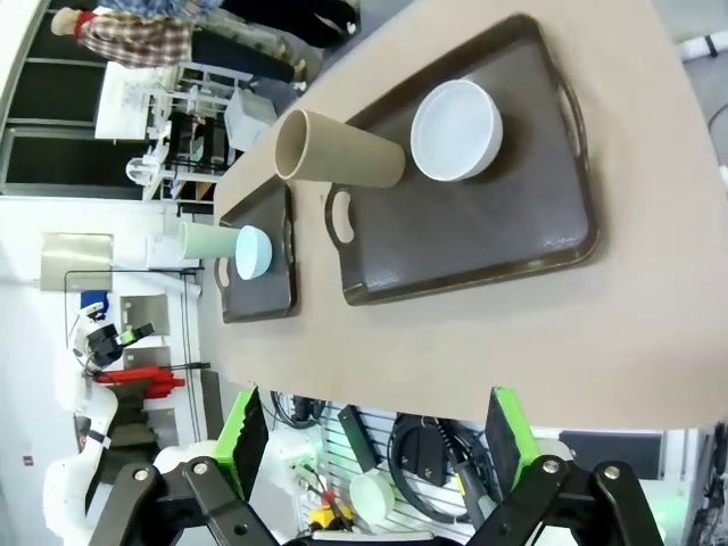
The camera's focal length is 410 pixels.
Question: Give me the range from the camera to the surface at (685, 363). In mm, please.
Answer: Estimated at 283 millimetres.

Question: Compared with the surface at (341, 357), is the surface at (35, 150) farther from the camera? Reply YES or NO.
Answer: YES

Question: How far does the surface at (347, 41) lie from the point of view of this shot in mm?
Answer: Estimated at 2173 millimetres.

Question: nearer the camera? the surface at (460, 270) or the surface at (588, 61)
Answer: The surface at (588, 61) is closer.

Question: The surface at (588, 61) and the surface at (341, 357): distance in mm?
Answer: I'd say 559 millimetres.

